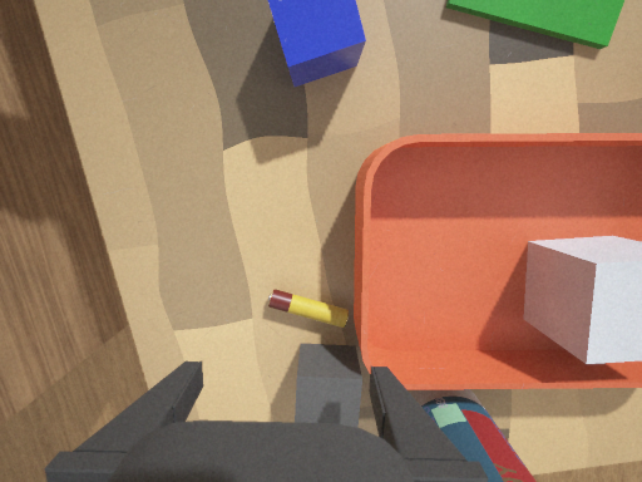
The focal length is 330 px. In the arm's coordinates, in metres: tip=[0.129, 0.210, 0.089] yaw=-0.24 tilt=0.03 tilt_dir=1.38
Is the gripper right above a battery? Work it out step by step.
Battery: pixel (309, 308)
Going straight down, the gripper lands at: (296, 313)
Offset right in the picture ≈ 0.007 m
Offset up in the picture ≈ 0.008 m
Picture right, in the arm's axes = (cos(yaw), sin(yaw)) = (cos(-0.24), sin(-0.24)) = (0.971, -0.238)
Picture up, in the arm's axes = (-sin(yaw), cos(yaw)) = (0.238, 0.971)
Move = offset right × picture right + offset up × picture up = 0.007 × (0.971, -0.238) + 0.008 × (0.238, 0.971) = (0.009, 0.006) m
Goal = tip + move = (0.129, 0.210) + (0.009, 0.006) = (0.138, 0.216) m
Length of the move = √(0.009² + 0.006²) = 0.011 m
Lined up (within 0.02 m)? 0.011 < 0.02, so yes
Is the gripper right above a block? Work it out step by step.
Block: pixel (327, 384)
Going straight down, the gripper lands at: (296, 313)
Offset right in the picture ≈ 0.018 m
Offset up in the picture ≈ -0.023 m
Picture right, in the arm's axes = (cos(yaw), sin(yaw)) = (cos(-0.24), sin(-0.24)) = (0.971, -0.238)
Picture up, in the arm's axes = (-sin(yaw), cos(yaw)) = (0.238, 0.971)
Move = offset right × picture right + offset up × picture up = 0.018 × (0.971, -0.238) + (-0.023) × (0.238, 0.971) = (0.012, -0.027) m
Goal = tip + move = (0.129, 0.210) + (0.012, -0.027) = (0.141, 0.183) m
Length of the move = √(0.012² + (-0.027)²) = 0.030 m
Lined up (within 0.02 m)? 0.030 ≥ 0.02, so no
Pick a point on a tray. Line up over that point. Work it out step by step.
Tray: pixel (479, 252)
Going straight down, the gripper lands at: (296, 313)
Offset right in the picture ≈ 0.100 m
Offset up in the picture ≈ 0.040 m
Picture right, in the arm's axes = (cos(yaw), sin(yaw)) = (cos(-0.24), sin(-0.24)) = (0.971, -0.238)
Picture up, in the arm's axes = (-sin(yaw), cos(yaw)) = (0.238, 0.971)
Move = offset right × picture right + offset up × picture up = 0.100 × (0.971, -0.238) + 0.040 × (0.238, 0.971) = (0.107, 0.015) m
Goal = tip + move = (0.129, 0.210) + (0.107, 0.015) = (0.236, 0.225) m
Length of the move = √(0.107² + 0.015²) = 0.108 m
Lined up before the move (within 0.02 m)? 0.108 ≥ 0.02, so no
